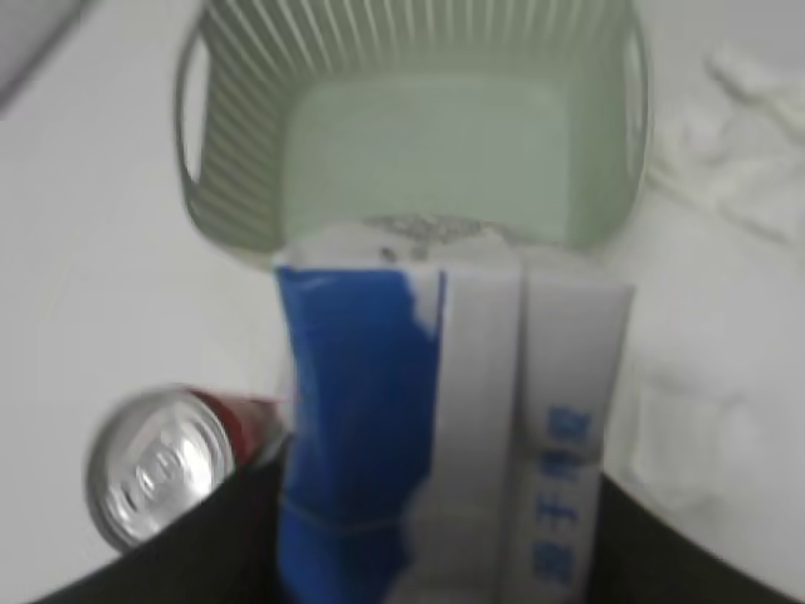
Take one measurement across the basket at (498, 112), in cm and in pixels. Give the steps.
True size ≈ 29.5 cm
Edges: (176, 128), (649, 128)
Size in the image = 649 - 176 = 473 px
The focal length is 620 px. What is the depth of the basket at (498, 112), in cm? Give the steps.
Distance from the camera = focal length × true size / size in the image = 620 × 29.5 / 473 = 38.7 cm
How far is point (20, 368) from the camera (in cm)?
38.5
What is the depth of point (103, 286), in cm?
39.2
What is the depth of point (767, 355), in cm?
34.0
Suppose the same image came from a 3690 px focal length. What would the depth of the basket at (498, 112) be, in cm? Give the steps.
Distance from the camera = focal length × true size / size in the image = 3690 × 29.5 / 473 = 230.1 cm
